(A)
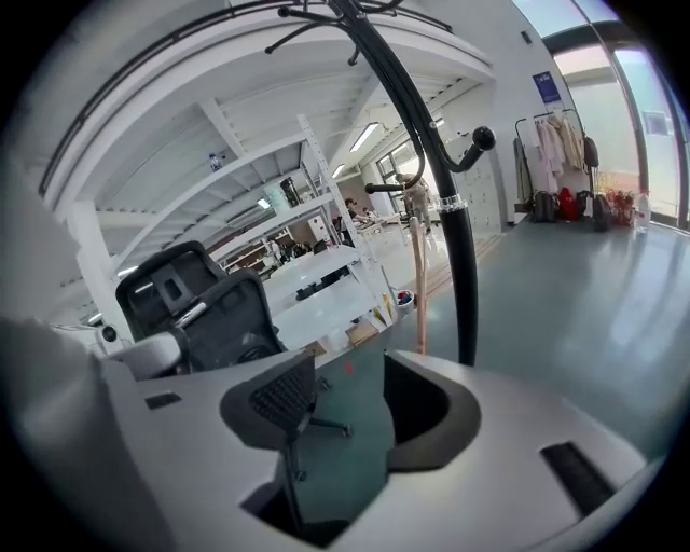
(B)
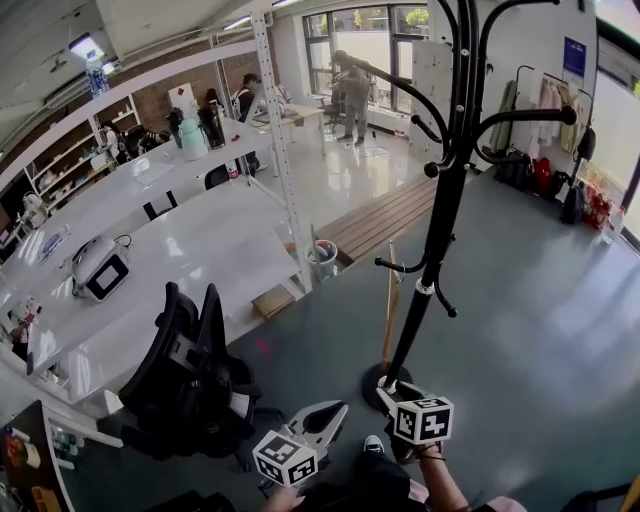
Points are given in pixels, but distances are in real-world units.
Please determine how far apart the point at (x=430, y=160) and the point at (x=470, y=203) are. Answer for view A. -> 347 centimetres
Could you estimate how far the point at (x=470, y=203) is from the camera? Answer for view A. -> 256 centimetres
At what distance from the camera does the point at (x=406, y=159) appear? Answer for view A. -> 415 centimetres
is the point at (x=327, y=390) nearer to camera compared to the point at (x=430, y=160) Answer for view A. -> no
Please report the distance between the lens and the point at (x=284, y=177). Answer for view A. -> 137 centimetres
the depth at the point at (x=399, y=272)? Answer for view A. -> 264 centimetres
